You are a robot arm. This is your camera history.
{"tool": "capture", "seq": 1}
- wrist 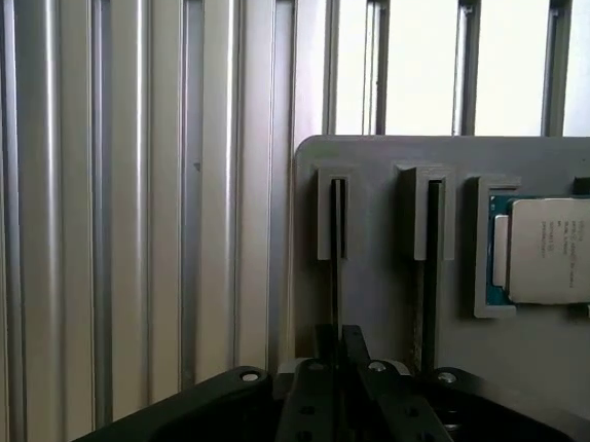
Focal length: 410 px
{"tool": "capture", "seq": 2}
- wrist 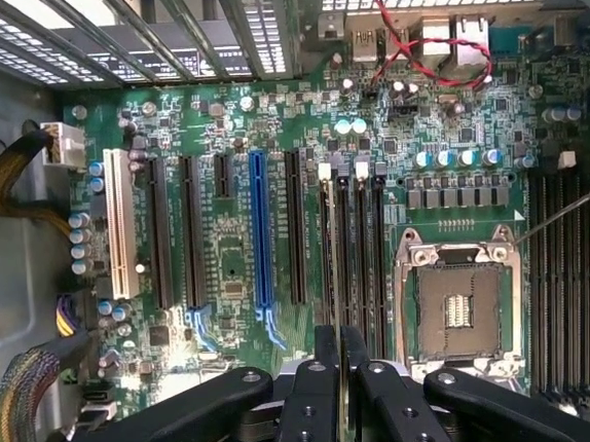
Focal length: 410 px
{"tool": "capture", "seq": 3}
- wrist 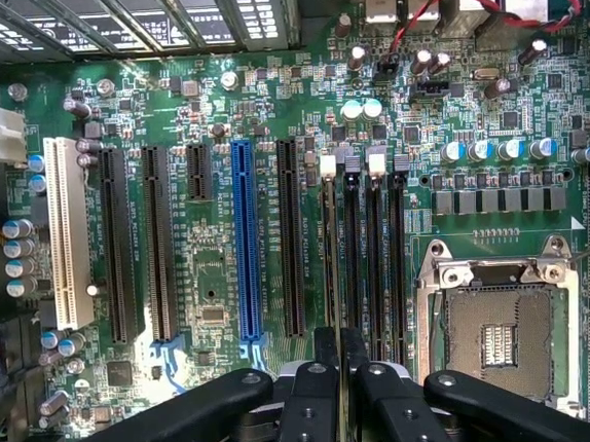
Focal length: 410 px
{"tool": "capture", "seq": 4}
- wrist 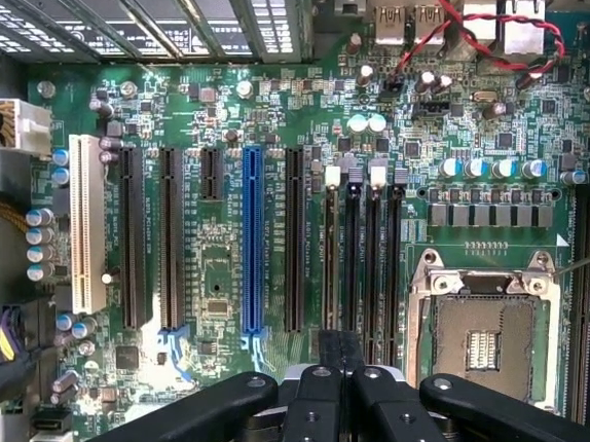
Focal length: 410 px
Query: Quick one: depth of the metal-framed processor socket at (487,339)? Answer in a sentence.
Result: I'd estimate 7.9 inches.
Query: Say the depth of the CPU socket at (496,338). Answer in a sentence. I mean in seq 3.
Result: I'd estimate 7.4 inches.
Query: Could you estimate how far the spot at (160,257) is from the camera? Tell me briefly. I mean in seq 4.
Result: Looks like 8.0 inches.
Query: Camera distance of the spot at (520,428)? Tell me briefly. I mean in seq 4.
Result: 3.2 inches, roughly.
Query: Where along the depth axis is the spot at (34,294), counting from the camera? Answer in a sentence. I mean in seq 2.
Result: I'd estimate 8.8 inches.
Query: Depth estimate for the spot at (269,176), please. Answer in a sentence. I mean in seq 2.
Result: It's roughly 9.6 inches from the lens.
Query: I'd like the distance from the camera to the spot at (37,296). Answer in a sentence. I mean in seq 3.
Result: The camera is 7.7 inches from the spot at (37,296).
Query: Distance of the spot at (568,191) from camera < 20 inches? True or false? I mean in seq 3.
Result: true
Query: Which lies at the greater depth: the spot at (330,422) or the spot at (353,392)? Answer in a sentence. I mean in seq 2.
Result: The spot at (353,392), it's more distant.
